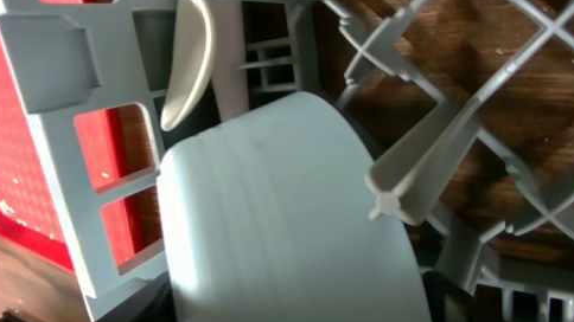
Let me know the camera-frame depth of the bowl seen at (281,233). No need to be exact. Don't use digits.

Eight centimetres

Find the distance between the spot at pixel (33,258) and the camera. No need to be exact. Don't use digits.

Forty-four centimetres

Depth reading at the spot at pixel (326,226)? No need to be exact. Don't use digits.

Eight centimetres

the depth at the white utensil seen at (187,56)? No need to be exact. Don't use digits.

Fourteen centimetres

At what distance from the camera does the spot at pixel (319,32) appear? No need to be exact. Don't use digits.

Sixteen centimetres

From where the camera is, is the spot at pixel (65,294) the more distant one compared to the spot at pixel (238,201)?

Yes

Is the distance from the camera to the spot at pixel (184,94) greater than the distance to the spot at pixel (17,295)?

No

